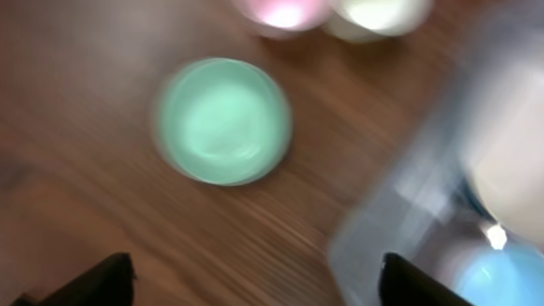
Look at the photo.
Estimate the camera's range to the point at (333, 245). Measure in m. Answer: 0.400 m
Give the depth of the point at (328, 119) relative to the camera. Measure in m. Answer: 0.388 m
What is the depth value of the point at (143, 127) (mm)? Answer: 364 mm
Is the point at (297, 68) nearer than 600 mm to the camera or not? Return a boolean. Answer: true
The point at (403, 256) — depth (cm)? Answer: 41.2 cm
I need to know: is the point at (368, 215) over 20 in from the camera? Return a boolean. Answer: false
